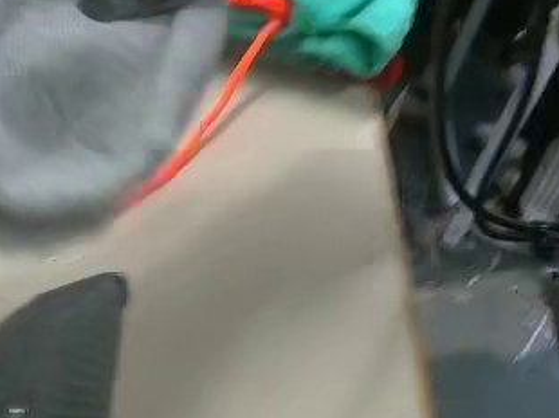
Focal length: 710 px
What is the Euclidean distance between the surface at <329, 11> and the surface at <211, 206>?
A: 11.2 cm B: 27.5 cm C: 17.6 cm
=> C: 17.6 cm
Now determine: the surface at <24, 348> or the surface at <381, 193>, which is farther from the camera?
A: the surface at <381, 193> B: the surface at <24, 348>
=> A: the surface at <381, 193>
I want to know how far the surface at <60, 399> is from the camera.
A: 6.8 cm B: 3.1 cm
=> A: 6.8 cm
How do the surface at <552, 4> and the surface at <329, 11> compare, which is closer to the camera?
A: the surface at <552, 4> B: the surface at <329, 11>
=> A: the surface at <552, 4>
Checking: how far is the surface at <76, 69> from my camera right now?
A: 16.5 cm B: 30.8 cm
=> A: 16.5 cm
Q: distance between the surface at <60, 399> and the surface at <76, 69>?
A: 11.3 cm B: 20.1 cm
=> A: 11.3 cm
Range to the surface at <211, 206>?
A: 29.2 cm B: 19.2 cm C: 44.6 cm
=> A: 29.2 cm
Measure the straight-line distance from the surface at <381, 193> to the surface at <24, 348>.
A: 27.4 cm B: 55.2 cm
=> A: 27.4 cm
